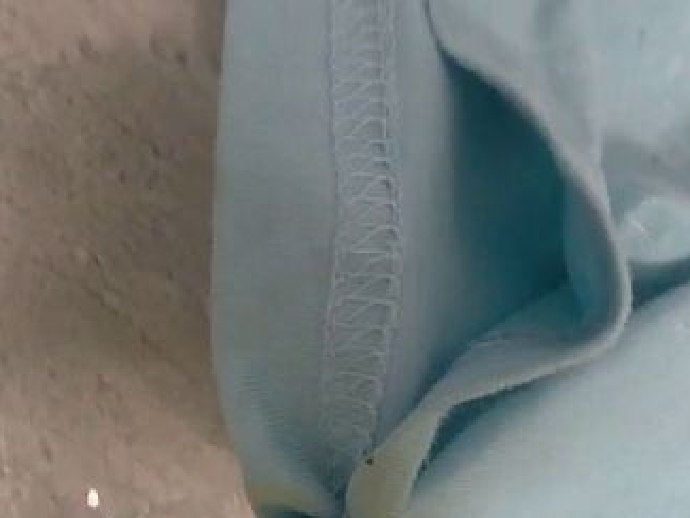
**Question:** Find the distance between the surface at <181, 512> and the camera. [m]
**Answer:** 0.123 m.

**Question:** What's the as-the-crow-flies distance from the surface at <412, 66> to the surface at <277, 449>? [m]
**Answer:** 0.056 m.

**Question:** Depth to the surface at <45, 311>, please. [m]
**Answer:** 0.114 m.

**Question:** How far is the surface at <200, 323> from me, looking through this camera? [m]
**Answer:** 0.120 m.

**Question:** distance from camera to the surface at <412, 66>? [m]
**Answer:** 0.117 m.

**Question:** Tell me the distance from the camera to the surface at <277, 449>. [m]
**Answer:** 0.110 m.

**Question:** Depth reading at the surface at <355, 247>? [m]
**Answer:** 0.117 m.

